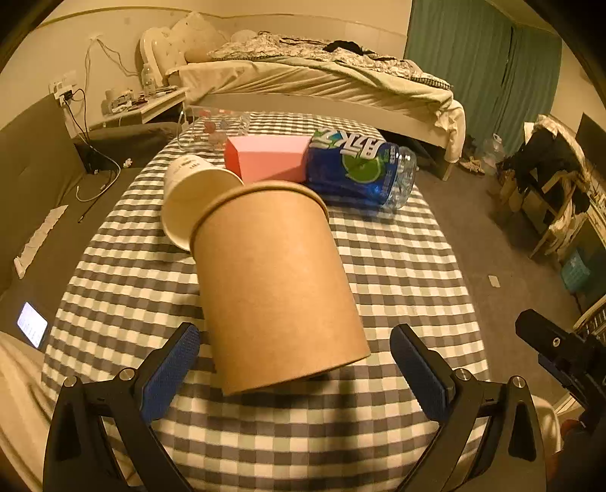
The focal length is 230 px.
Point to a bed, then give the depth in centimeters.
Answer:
[322, 83], 103.7 centimeters

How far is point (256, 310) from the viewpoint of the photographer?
0.088 meters

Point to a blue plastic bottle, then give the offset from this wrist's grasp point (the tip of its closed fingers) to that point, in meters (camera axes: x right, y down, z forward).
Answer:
[360,170], offset (0.064, -0.120, 0.076)

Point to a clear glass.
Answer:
[212, 125]

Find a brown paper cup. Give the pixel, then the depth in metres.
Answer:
[273,287], 0.091 metres

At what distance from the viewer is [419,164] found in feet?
4.781

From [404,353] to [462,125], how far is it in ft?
5.537

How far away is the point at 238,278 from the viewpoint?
94 mm

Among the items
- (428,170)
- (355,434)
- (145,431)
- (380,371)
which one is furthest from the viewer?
(428,170)

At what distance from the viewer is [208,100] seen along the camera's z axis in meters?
1.113

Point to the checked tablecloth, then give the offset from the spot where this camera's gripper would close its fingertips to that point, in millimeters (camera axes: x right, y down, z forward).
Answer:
(398, 265), offset (93, -30, 64)

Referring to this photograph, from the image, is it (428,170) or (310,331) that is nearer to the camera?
(310,331)

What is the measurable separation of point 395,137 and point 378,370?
6.125 feet

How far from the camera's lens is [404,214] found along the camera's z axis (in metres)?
0.243

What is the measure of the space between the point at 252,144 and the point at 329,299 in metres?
0.170

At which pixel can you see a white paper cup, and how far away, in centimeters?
[193,204], 15.9 centimeters

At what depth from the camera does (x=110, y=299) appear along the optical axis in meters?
0.148

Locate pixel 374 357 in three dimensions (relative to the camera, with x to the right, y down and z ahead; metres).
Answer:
(0.055, 0.067, 0.142)

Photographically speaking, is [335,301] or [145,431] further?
[335,301]

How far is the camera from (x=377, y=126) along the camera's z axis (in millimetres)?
1194

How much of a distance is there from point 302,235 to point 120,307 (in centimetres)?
15.7

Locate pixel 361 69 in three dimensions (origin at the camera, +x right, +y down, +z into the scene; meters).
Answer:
(0.384, -1.076, 0.956)

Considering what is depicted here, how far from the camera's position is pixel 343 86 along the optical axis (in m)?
1.038
